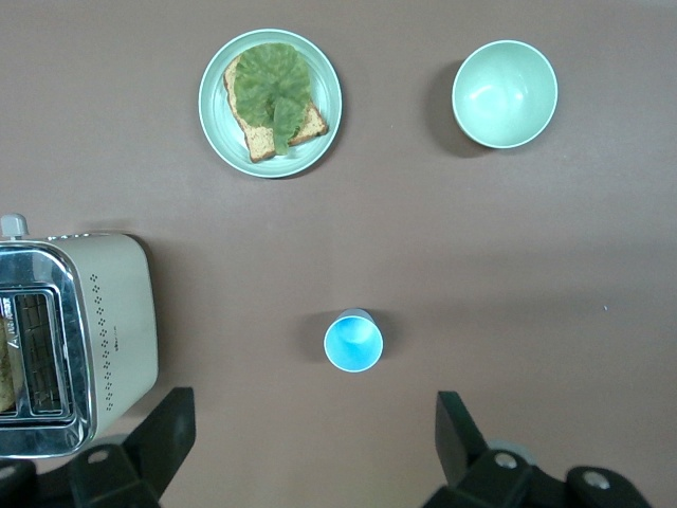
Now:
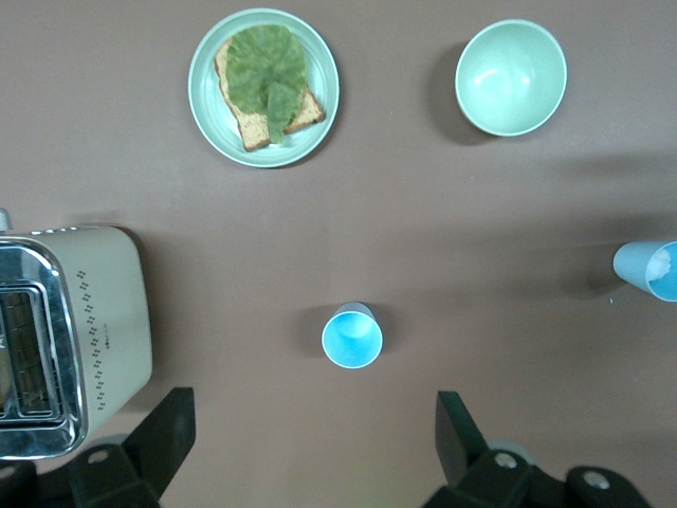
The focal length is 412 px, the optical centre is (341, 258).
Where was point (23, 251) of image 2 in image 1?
[40, 254]
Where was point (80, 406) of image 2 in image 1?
[90, 406]
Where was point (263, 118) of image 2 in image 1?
[269, 130]
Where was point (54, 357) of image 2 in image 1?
[66, 357]
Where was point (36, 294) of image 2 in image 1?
[51, 296]
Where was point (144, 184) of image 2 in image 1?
[154, 193]
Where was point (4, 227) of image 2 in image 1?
[21, 232]
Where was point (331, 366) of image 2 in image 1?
[333, 370]
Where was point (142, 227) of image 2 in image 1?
[151, 234]
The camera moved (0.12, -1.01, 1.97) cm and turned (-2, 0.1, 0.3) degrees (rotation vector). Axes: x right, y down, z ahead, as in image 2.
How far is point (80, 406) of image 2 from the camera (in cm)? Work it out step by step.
In image 1: (90, 406)
Lens distortion: small
Corrected for the turn = (90, 406) rotated by (2, -0.1, -0.3) degrees = (93, 391)
Shift in y = 391 - 406 = -15 px
Pixels from centre = 391 - 258 = 133 px
Depth = (focal length · move down - pixels from centre · move ahead) / shift = (412 · (-1.01) - 133 · 1.97) / (-15) = (-416.12 - 262.01) / (-15) = -678.13 / (-15) = 45.2 cm
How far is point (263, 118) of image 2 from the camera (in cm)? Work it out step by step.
In image 1: (269, 130)
Lens distortion: small
Corrected for the turn = (269, 130) rotated by (2, -0.1, -0.3) degrees = (267, 114)
Shift in x = 267 - 263 = 4 px, too small to triangulate
Depth ≈ 53.7 cm
